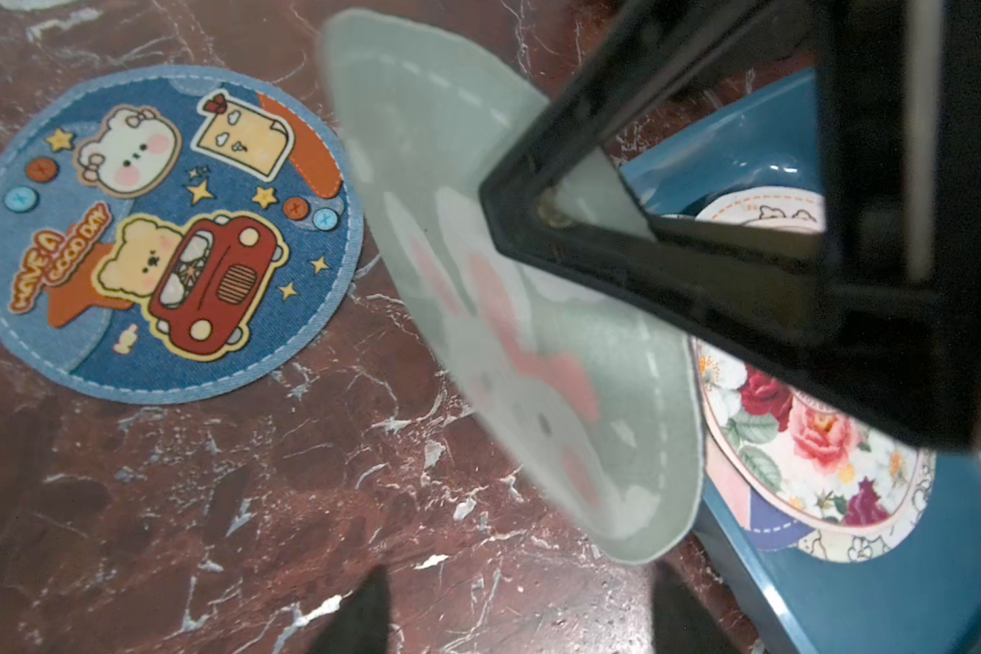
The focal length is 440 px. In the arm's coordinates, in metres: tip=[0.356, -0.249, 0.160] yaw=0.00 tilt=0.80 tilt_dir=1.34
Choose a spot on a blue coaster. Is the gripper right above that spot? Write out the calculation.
Blue coaster: pixel (161, 263)
Where the gripper would land: (457, 520)
Error right in the image ≈ -0.157 m
Error up in the image ≈ 0.119 m
Image right, in the arm's axes = (cos(yaw), sin(yaw)) = (cos(0.00), sin(0.00)) = (1.000, 0.000)
Image up, in the arm's axes = (-sin(yaw), cos(yaw)) = (0.000, 1.000)
Move = error right × image right + error up × image up = -0.157 × (1.000, 0.000) + 0.119 × (0.000, 1.000) = (-0.157, 0.119) m
Goal = tip + move = (0.356, -0.249) + (-0.157, 0.119) = (0.199, -0.130) m
Distance to move = √((-0.157)² + 0.119²) = 0.197 m
Lined up (within 0.02 m)? 0.197 ≥ 0.02, so no
